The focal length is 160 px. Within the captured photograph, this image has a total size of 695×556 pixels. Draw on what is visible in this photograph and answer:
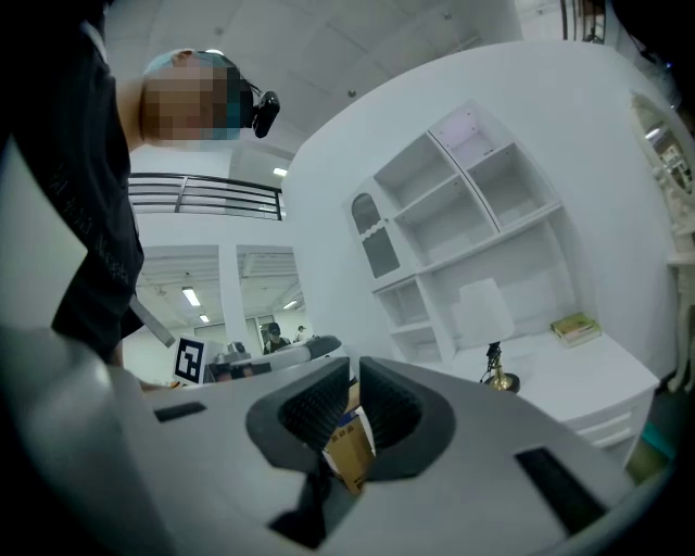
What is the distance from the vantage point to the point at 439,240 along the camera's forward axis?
87.4 cm

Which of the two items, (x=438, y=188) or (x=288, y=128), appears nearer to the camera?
(x=438, y=188)

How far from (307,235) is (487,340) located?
1956 mm

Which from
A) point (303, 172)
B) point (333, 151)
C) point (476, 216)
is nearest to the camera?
point (476, 216)

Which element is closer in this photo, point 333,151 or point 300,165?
point 333,151

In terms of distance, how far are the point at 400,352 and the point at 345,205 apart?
0.98 meters

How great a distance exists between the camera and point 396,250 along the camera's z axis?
2.654 ft

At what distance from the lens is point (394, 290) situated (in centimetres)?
105.7

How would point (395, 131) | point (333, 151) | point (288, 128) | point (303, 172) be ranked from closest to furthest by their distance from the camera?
point (395, 131)
point (333, 151)
point (303, 172)
point (288, 128)

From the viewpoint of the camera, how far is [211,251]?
164.9 cm

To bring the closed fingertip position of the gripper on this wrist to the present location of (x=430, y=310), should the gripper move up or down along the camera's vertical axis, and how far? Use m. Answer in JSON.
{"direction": "down", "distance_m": 0.110}

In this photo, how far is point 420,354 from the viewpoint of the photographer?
3.100ft

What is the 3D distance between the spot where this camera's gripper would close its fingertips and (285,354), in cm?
12.6

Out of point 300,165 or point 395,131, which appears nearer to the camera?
point 395,131

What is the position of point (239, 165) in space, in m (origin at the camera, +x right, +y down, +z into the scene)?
(-2.621, -2.611, 2.999)

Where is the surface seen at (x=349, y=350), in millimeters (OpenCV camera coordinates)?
(-11, 711, 1483)

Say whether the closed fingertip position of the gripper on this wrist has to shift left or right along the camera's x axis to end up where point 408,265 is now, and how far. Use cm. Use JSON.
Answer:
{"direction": "right", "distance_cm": 29.1}

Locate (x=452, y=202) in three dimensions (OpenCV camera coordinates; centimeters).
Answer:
(57.7, -41.6, 79.5)

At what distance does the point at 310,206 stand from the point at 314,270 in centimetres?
80.0

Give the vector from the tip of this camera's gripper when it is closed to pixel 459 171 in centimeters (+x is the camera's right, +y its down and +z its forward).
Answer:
(48.4, -51.0, 45.6)

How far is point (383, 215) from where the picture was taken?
850 millimetres

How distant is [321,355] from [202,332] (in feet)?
17.80

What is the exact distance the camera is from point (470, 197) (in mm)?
718

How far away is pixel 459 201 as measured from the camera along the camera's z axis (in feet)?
2.52

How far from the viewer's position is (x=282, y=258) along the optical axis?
2.82 meters

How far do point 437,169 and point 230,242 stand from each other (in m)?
2.20

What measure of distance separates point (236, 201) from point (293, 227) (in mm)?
1186
